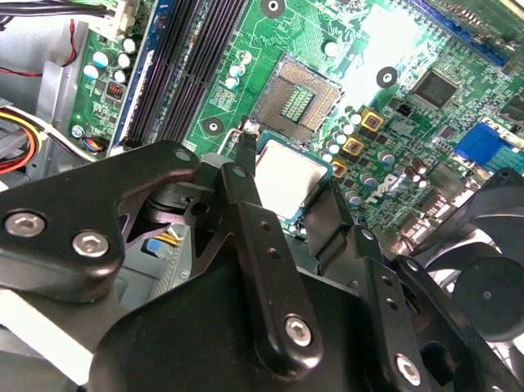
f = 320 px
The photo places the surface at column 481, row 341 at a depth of 3.8 inches.
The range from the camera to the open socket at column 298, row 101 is 7.5 inches.
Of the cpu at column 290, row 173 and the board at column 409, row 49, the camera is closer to the cpu.
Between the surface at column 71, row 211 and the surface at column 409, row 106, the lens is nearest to the surface at column 71, row 211.
